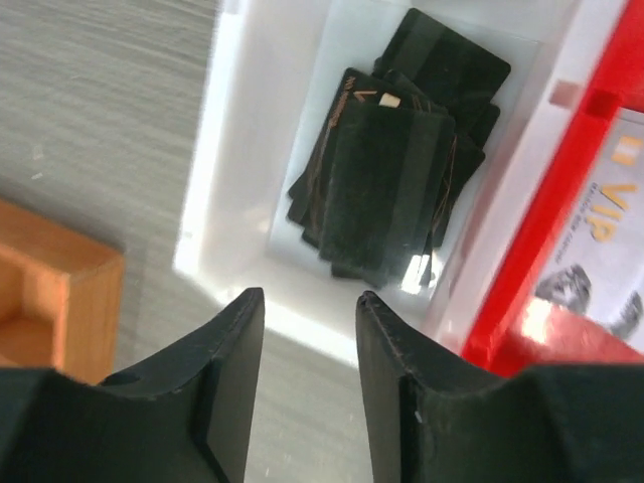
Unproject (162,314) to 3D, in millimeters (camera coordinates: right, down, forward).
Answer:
(-110, 50, 298)

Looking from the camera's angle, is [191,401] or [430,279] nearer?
[191,401]

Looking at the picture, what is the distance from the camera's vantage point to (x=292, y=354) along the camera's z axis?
10.72 inches

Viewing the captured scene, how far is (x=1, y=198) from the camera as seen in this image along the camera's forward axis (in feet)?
1.045

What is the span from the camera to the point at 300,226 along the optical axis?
240 millimetres

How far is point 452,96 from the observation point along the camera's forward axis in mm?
201

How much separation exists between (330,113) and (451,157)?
0.205 feet

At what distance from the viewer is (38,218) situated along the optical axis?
30.4cm

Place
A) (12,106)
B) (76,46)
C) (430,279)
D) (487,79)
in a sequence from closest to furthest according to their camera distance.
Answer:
(487,79) → (430,279) → (76,46) → (12,106)

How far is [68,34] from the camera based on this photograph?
265 millimetres

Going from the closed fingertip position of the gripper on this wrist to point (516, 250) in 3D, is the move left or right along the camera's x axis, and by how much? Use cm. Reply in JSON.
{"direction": "right", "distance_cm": 6.7}

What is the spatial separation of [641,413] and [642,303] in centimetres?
20.3

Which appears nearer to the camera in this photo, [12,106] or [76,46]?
[76,46]

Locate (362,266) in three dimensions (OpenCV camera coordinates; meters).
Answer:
(0.022, 0.013, 0.233)

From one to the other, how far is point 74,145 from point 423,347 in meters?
0.280

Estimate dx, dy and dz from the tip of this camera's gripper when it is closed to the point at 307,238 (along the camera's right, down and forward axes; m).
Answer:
(-0.003, -0.021, 0.093)

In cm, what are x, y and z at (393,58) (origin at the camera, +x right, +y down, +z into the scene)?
(3.4, -8.5, 20.4)

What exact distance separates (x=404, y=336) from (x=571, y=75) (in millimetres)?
90

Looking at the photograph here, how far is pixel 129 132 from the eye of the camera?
269 mm

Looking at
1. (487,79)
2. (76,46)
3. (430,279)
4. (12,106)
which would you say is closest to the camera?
(487,79)

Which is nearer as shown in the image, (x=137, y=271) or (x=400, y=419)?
(x=400, y=419)

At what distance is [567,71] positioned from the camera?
0.125m

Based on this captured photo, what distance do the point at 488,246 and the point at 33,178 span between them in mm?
308

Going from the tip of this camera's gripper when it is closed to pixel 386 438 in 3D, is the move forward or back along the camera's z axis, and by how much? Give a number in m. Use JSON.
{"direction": "back", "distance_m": 0.064}

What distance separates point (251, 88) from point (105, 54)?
0.481 ft

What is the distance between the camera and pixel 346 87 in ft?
0.694

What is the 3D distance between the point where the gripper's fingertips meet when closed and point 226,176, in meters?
0.066
